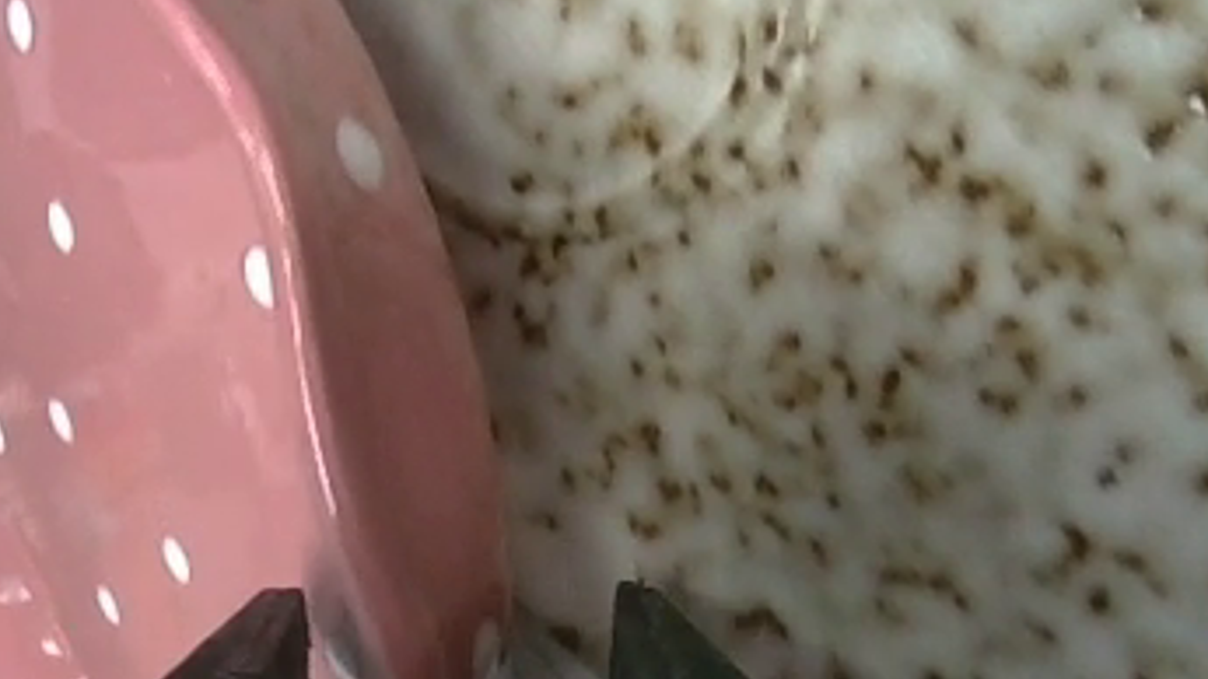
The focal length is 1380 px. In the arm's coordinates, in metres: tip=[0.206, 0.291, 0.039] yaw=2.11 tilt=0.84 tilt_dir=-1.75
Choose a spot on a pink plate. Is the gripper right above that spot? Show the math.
Pink plate: pixel (138, 365)
Where the gripper would land: (559, 563)
Offset right in the picture ≈ -0.071 m
Offset up in the picture ≈ 0.012 m
Picture right, in the arm's axes = (cos(yaw), sin(yaw)) = (cos(2.11), sin(2.11)) = (-0.513, 0.858)
Picture up, in the arm's axes = (-sin(yaw), cos(yaw)) = (-0.858, -0.513)
Move = offset right * picture right + offset up * picture up = -0.071 * (-0.513, 0.858) + 0.012 * (-0.858, -0.513) = (0.026, -0.067) m
New position = tip + move = (0.206, 0.291) + (0.026, -0.067) = (0.232, 0.224) m
Length of the move = sqrt(0.026^2 + (-0.067)^2) = 0.072 m
Lined up (within 0.02 m)? 0.072 >= 0.02, so no
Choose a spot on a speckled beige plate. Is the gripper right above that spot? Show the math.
Speckled beige plate: pixel (985, 85)
Where the gripper would land: (559, 563)
Offset right in the picture ≈ 0.042 m
Offset up in the picture ≈ 0.057 m
Picture right, in the arm's axes = (cos(yaw), sin(yaw)) = (cos(2.11), sin(2.11)) = (-0.513, 0.858)
Picture up, in the arm's axes = (-sin(yaw), cos(yaw)) = (-0.858, -0.513)
Move = offset right * picture right + offset up * picture up = 0.042 * (-0.513, 0.858) + 0.057 * (-0.858, -0.513) = (-0.070, 0.007) m
New position = tip + move = (0.206, 0.291) + (-0.070, 0.007) = (0.136, 0.298) m
Length of the move = sqrt((-0.070)^2 + 0.007^2) = 0.070 m
Lined up (within 0.02 m)? 0.070 >= 0.02, so no
